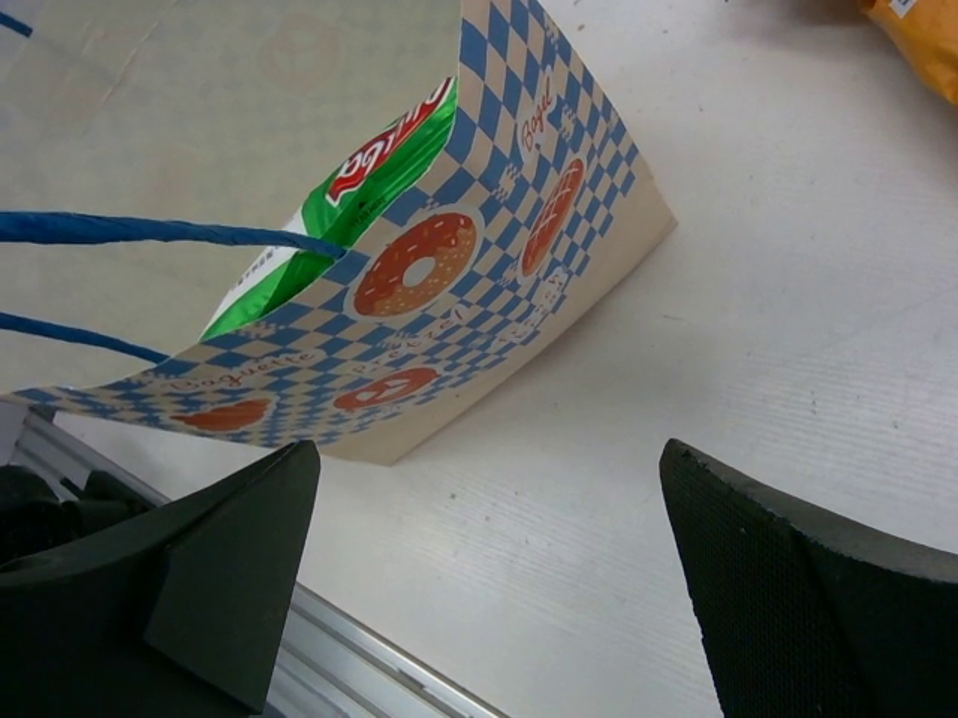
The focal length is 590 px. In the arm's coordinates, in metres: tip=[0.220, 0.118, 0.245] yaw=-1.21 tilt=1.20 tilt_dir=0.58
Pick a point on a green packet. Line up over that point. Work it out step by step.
Green packet: at (391, 163)
Where the gripper would land: (689, 488)
Error right in the image ≈ -0.035 m
Error up in the image ≈ 0.091 m
Image right, in the arm's axes = (cos(yaw), sin(yaw)) = (cos(-1.21), sin(-1.21)) = (0.353, -0.936)
Image up, in the arm's axes = (-sin(yaw), cos(yaw)) = (0.936, 0.353)
Move = error right · image right + error up · image up = -0.035 · (0.353, -0.936) + 0.091 · (0.936, 0.353) = (0.073, 0.065) m
New position = tip + move = (0.220, 0.118) + (0.073, 0.065) = (0.293, 0.183) m
Length of the move = √(0.073² + 0.065²) = 0.098 m
Lined up already (within 0.02 m)? 0.098 ≥ 0.02, so no
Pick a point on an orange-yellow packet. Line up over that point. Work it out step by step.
Orange-yellow packet: at (922, 26)
Where the gripper would land: (689, 488)
Error right in the image ≈ 0.143 m
Error up in the image ≈ 0.211 m
Image right, in the arm's axes = (cos(yaw), sin(yaw)) = (cos(-1.21), sin(-1.21)) = (0.353, -0.936)
Image up, in the arm's axes = (-sin(yaw), cos(yaw)) = (0.936, 0.353)
Move = error right · image right + error up · image up = 0.143 · (0.353, -0.936) + 0.211 · (0.936, 0.353) = (0.248, -0.059) m
New position = tip + move = (0.220, 0.118) + (0.248, -0.059) = (0.468, 0.059) m
Length of the move = √(0.248² + (-0.059)²) = 0.255 m
Lined up already (within 0.02 m)? 0.255 ≥ 0.02, so no
